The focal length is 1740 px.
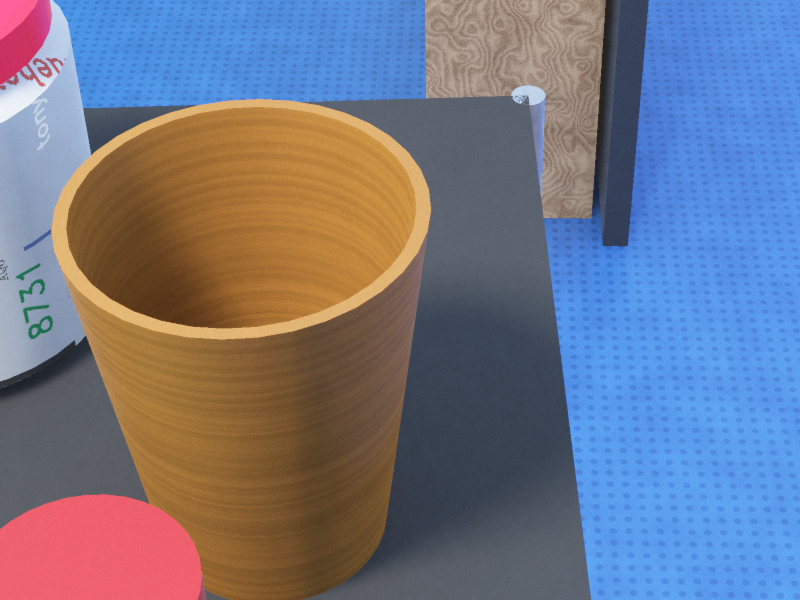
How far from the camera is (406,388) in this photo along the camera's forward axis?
0.457 m

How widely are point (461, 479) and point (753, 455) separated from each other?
188.5 centimetres

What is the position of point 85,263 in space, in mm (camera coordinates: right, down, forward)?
(-67, -8, 370)

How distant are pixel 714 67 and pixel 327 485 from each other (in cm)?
262.6

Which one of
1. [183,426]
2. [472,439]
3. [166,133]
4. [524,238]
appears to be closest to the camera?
[183,426]

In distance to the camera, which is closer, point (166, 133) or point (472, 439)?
point (166, 133)

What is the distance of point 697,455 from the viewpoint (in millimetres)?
2261

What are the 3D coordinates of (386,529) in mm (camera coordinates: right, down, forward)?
(-3, 56, 421)

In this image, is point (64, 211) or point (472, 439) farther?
point (472, 439)

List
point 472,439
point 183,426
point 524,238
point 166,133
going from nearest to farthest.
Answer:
point 183,426 < point 166,133 < point 472,439 < point 524,238

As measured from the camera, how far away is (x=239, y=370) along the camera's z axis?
0.340 metres

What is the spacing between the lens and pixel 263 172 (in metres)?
0.398

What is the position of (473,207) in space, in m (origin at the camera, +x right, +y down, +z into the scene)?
(0.022, -0.027, 0.512)

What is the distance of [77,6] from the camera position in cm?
309.5

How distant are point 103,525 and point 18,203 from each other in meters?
0.212

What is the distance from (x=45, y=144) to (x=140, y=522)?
21.5cm

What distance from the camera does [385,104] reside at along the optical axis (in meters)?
0.552

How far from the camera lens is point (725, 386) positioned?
2353 mm

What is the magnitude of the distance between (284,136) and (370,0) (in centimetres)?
274.1

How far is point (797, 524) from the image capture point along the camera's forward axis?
217.1 cm

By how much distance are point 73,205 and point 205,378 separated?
5.2cm

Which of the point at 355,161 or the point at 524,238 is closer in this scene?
the point at 355,161

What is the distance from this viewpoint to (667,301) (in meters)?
2.482
